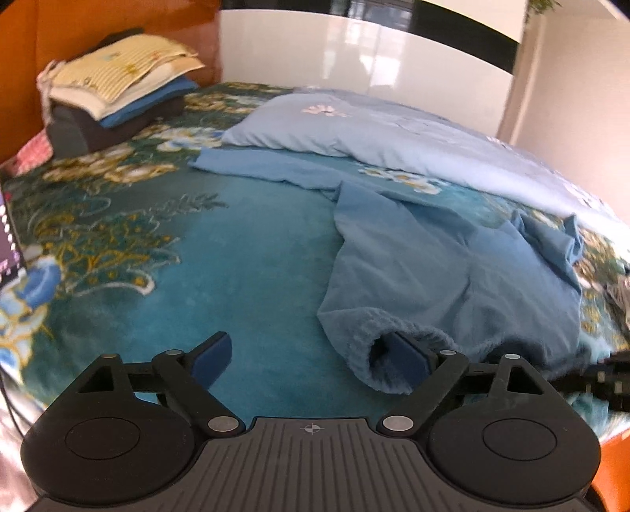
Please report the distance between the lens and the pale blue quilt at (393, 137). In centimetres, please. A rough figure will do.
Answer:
55cm
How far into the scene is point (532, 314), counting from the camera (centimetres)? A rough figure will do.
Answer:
24cm
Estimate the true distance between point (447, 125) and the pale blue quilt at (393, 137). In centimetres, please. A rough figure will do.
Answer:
75cm
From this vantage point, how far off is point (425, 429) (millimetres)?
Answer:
61mm
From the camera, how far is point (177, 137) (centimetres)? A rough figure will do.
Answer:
58cm
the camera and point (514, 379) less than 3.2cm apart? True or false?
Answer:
False
